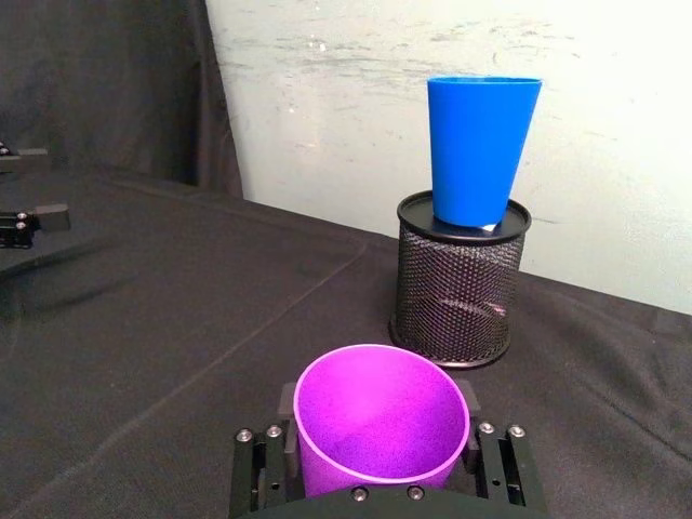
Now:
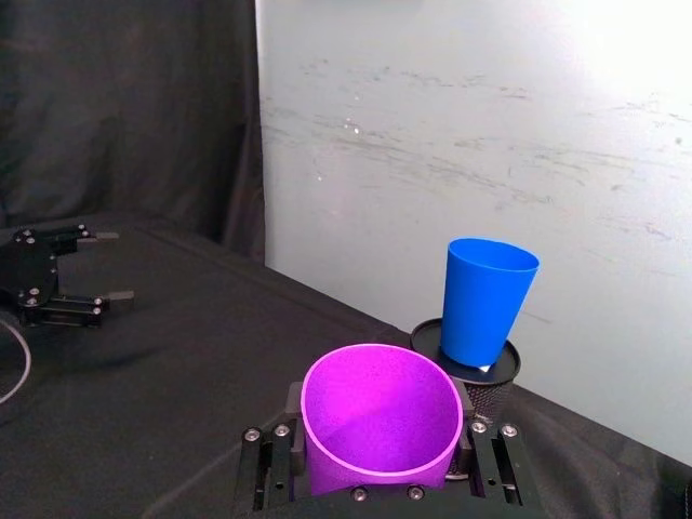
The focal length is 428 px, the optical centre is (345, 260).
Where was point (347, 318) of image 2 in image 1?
[332, 233]
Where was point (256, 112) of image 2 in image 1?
[212, 47]
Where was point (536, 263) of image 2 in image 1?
[540, 83]
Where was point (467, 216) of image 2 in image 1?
hidden
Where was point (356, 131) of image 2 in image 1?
[322, 47]
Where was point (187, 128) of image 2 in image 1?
[137, 68]
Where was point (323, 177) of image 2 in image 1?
[294, 108]
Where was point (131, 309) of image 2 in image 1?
[90, 251]
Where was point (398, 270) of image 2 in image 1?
[386, 196]
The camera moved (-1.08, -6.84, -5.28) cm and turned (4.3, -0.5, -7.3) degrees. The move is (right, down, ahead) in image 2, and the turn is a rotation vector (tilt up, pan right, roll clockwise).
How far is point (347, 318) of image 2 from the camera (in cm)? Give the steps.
Match in image 1: (332, 233)
Lens distortion: small
Corrected for the turn = (332, 233) rotated by (-4.3, 0.5, 7.3) degrees = (337, 264)
Disparity in y = 264 - 318 = -54 px
Pixels from centre = 264 - 260 = 4 px
Depth = (focal length * move down - pixels from centre * move ahead) / disparity = (428 * (-6.84) - 4 * (-5.28)) / (-54) = (-2927.52 - (-21.12)) / (-54) = -2906.4 / (-54) = 53.8 cm
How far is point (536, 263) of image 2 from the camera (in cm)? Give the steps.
Match in image 1: (540, 83)
Lens distortion: small
Corrected for the turn = (540, 83) rotated by (-4.3, 0.5, 7.3) degrees = (558, 144)
Disparity in y = 144 - 263 = -119 px
Pixels from centre = 144 - 260 = -116 px
Depth = (focal length * move down - pixels from centre * move ahead) / disparity = (428 * (-6.84) - (-116) * (-5.28)) / (-119) = (-2927.52 - 612.48) / (-119) = -3540 / (-119) = 29.7 cm
